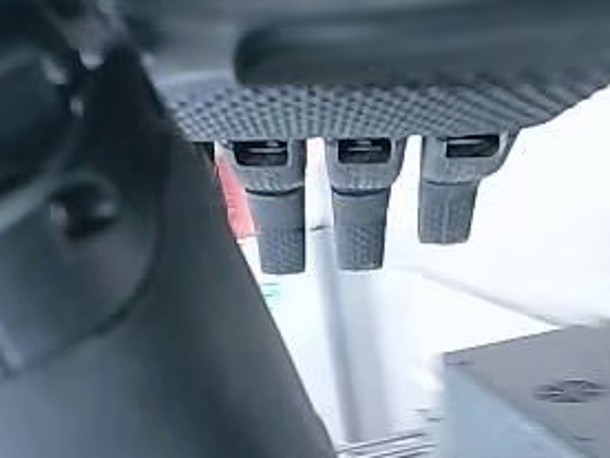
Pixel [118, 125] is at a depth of 6 cm.
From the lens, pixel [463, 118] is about 8 cm away.
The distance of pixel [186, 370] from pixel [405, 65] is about 3 cm.
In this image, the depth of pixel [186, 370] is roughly 6 cm.
